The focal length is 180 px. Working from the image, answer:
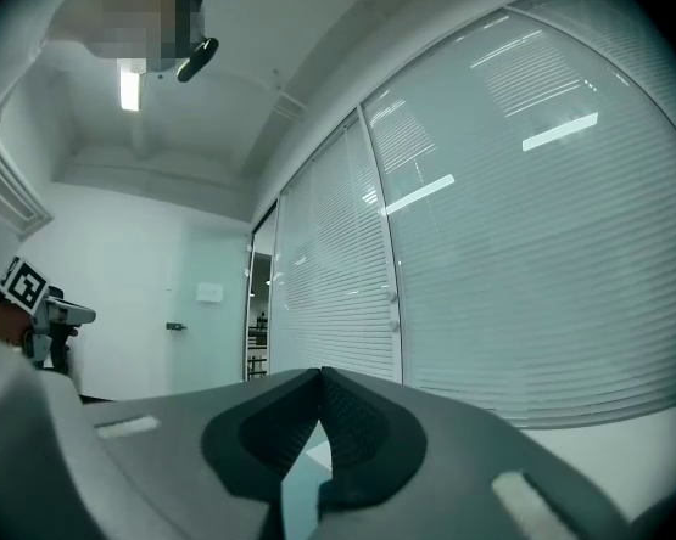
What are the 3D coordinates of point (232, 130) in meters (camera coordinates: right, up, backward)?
(-1.311, 1.815, -1.807)

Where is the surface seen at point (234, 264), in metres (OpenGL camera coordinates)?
(-1.282, 0.075, -2.070)

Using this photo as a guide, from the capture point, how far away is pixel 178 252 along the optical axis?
1.650 m

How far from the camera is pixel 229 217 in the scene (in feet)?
7.155

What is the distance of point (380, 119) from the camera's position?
81.0cm

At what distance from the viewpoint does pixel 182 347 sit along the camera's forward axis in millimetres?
1457

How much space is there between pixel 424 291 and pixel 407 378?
289 millimetres

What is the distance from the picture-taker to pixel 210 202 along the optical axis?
2.049m

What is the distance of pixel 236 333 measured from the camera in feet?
6.238

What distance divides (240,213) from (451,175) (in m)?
2.523

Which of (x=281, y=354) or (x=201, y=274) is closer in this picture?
(x=281, y=354)

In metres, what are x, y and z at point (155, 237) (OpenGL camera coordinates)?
(-2.065, 0.393, -1.506)

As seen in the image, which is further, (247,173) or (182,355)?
(247,173)

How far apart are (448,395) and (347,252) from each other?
2.204 ft

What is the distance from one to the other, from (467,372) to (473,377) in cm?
2.1

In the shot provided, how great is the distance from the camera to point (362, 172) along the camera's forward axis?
0.867m

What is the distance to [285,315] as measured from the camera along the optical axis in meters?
1.201

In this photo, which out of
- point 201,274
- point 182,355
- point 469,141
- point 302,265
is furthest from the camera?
point 201,274

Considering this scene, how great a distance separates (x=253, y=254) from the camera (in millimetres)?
2278

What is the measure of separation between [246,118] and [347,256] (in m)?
2.207

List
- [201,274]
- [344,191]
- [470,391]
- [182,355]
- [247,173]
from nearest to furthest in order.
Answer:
[470,391] < [344,191] < [182,355] < [201,274] < [247,173]

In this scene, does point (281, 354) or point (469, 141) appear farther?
point (281, 354)

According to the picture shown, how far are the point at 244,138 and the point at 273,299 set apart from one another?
211.7 cm
